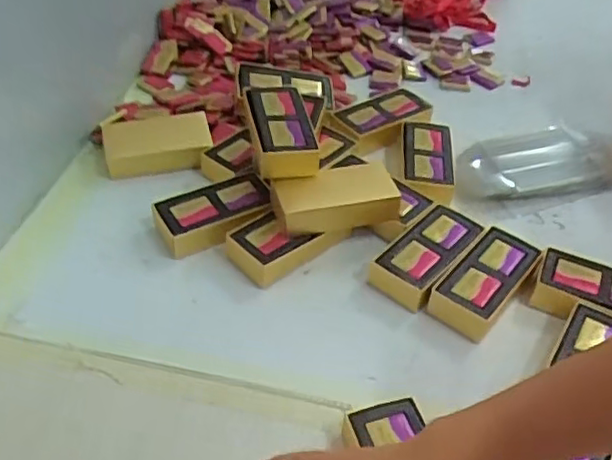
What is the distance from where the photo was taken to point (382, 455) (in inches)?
15.24

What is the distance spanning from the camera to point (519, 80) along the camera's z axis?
880 mm

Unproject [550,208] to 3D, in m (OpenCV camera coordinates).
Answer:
(0.263, -0.023, 0.688)

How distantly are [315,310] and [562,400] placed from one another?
265 mm

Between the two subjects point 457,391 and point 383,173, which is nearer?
point 457,391

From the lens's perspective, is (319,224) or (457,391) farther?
(319,224)

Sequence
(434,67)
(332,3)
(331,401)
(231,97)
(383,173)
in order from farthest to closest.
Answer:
(332,3)
(434,67)
(231,97)
(383,173)
(331,401)

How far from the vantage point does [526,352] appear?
560 mm

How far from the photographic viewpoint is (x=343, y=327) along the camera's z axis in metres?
0.567

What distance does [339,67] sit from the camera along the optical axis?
0.868 m

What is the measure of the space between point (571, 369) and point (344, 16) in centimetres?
72.9

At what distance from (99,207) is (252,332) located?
0.221 m

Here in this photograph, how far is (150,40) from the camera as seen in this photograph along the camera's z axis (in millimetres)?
880

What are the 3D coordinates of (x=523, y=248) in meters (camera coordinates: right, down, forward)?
(0.206, 0.017, 0.604)

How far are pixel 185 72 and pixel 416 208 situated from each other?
15.65 inches

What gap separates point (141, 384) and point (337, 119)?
37.7cm

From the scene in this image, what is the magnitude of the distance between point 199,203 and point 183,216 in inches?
0.81

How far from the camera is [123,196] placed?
66.9 cm

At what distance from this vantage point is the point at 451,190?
656mm

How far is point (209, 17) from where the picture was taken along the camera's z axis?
92.6 cm

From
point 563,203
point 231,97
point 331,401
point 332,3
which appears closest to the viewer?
point 331,401

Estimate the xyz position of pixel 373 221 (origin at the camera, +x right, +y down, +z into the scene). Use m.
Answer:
(0.065, -0.008, 0.614)
